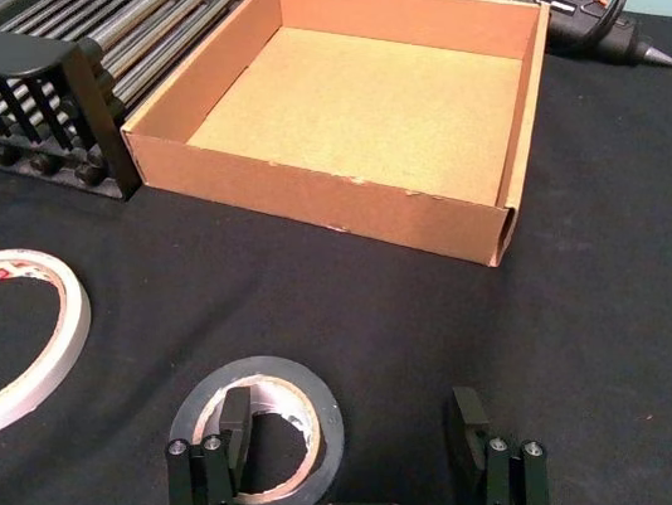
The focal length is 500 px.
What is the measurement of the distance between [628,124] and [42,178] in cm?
35.5

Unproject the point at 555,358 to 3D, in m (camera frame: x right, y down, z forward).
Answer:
(0.092, 0.044, 0.206)

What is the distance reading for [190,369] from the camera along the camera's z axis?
21.1 centimetres

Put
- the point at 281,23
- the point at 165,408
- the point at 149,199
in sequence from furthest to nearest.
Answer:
the point at 281,23 > the point at 149,199 > the point at 165,408

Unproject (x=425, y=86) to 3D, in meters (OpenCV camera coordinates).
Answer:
(0.061, -0.113, 0.337)

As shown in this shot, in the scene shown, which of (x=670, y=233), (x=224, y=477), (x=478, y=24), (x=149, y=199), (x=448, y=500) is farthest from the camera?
(x=478, y=24)

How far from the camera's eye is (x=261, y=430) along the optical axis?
0.635 feet

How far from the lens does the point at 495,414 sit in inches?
7.56

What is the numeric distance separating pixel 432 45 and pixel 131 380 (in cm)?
30.7

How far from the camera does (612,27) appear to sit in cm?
32.4

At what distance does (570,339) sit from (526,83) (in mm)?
149

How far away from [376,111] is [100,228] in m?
0.181

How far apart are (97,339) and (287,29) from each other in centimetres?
28.6

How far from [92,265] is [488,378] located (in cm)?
19.7

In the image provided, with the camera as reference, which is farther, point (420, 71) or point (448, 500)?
point (420, 71)

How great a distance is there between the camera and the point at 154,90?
28.5cm

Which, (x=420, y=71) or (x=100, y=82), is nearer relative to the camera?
(x=100, y=82)

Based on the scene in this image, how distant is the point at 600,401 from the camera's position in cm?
19.4

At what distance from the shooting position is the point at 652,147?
288mm

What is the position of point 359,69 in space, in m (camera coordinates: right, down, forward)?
(0.017, -0.130, 0.353)

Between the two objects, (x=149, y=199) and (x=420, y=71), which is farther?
(x=420, y=71)

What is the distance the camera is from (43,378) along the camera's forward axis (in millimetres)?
200

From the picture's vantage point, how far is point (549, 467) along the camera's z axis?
17.9 centimetres
